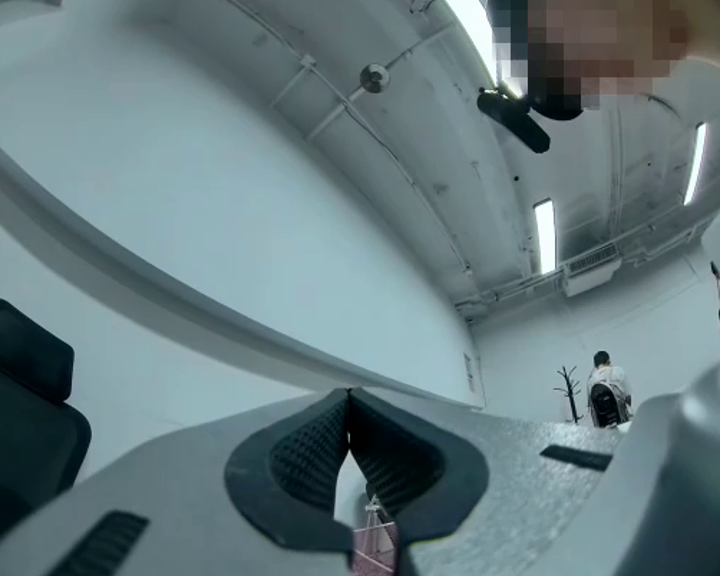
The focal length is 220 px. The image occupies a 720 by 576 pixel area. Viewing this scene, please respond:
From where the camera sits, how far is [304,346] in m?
0.928

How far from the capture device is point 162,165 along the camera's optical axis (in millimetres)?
600

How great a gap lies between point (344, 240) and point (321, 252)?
0.312m

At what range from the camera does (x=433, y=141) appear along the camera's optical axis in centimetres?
183.0

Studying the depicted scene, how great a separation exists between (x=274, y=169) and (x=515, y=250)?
321.9 cm

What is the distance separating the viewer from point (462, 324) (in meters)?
3.634

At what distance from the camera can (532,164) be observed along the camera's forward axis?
1919 mm

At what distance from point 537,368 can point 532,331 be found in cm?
66.8

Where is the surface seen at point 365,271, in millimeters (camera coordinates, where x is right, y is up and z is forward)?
(37, 120, 1561)

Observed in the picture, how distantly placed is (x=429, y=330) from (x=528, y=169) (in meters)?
2.190

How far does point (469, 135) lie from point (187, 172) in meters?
2.285

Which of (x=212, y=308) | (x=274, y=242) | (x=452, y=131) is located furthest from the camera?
(x=452, y=131)

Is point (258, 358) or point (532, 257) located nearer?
point (258, 358)

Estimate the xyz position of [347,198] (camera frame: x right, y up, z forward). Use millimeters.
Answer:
(-100, 781, 1789)

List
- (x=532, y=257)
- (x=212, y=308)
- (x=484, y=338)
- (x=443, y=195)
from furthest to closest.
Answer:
(x=484, y=338) > (x=532, y=257) > (x=443, y=195) > (x=212, y=308)

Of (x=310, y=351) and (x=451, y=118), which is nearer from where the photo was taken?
(x=310, y=351)

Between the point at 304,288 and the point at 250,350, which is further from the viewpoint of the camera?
the point at 304,288

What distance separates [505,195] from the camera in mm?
2079

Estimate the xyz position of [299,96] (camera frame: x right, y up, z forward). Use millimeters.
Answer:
(-463, 1537, 1338)

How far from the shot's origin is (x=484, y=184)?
7.047 ft

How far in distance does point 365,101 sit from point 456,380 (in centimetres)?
311.2

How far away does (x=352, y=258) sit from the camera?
4.881ft

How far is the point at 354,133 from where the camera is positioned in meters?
1.621
